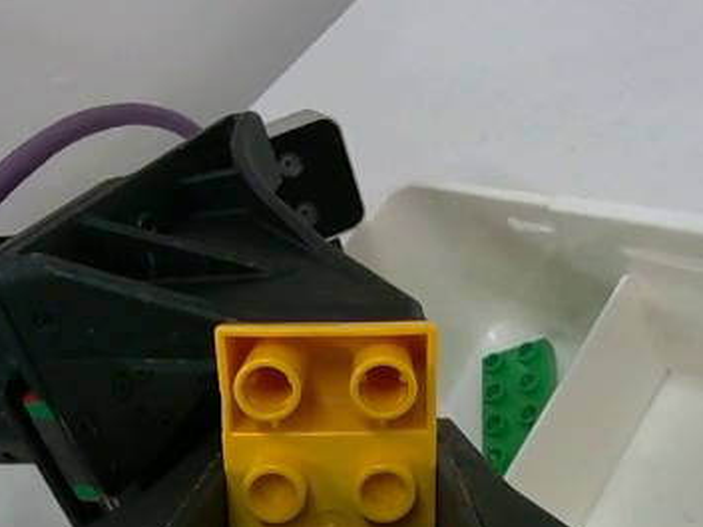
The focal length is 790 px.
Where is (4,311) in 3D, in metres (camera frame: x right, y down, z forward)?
(-0.068, 0.009, 0.154)

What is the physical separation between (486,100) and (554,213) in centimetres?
22.7

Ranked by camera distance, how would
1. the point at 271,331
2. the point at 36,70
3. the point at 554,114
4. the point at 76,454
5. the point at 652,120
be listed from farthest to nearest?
the point at 36,70, the point at 554,114, the point at 652,120, the point at 76,454, the point at 271,331

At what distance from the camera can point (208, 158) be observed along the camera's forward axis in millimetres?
209

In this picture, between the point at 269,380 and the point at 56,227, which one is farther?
the point at 56,227

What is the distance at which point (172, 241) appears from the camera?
16.4 cm

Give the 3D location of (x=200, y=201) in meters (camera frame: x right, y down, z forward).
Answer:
(-0.037, -0.015, 0.198)

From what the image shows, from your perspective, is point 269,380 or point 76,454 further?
point 76,454

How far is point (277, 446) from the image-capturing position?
117 mm

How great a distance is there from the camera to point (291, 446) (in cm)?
11.7

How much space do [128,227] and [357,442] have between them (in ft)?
0.25

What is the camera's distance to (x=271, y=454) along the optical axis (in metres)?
0.12

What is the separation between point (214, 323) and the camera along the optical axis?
0.462 ft

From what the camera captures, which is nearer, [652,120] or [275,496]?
[275,496]

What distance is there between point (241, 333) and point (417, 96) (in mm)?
432

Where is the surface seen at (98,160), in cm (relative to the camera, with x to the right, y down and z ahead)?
(-21.3, -8.6, 67.7)

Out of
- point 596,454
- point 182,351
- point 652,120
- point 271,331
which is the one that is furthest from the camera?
point 652,120

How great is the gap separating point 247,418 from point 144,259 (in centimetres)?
5.9

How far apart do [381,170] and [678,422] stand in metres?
0.26

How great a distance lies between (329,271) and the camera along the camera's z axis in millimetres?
153

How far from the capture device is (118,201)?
0.584 ft

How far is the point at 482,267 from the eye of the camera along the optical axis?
0.34 metres

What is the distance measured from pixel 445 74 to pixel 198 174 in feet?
1.16
